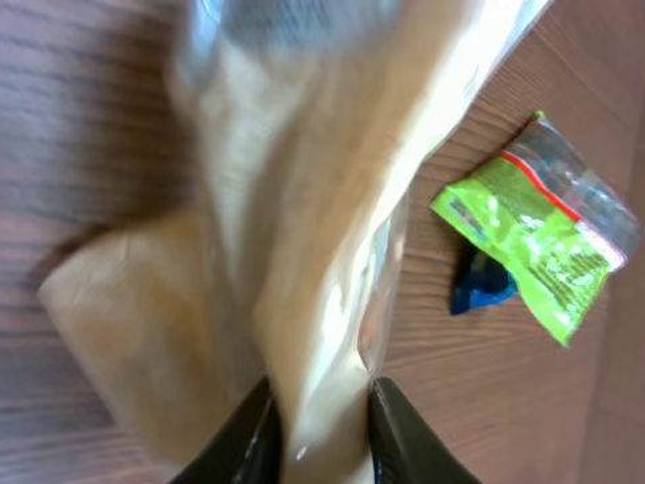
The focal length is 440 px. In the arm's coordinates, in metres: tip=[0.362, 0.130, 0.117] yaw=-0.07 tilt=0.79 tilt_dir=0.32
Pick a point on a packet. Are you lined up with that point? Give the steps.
Packet: at (534, 207)
Spot straight below the gripper: (324, 400)
Gap right in the picture ≈ 0.286 m
Gap up in the picture ≈ 0.023 m
Picture right, in the arm's axes = (cos(yaw), sin(yaw)) = (cos(-0.07), sin(-0.07)) = (0.998, -0.070)
Picture up, in the arm's axes = (-sin(yaw), cos(yaw)) = (0.070, 0.998)
Move = gap right * picture right + gap up * picture up = 0.286 * (0.998, -0.070) + 0.023 * (0.070, 0.998) = (0.287, 0.003) m
New position = tip + move = (0.362, 0.130) + (0.287, 0.003) = (0.649, 0.133) m
Length of the move = sqrt(0.287^2 + 0.003^2) = 0.287 m
Lined up (within 0.02 m)? 0.287 >= 0.02, so no
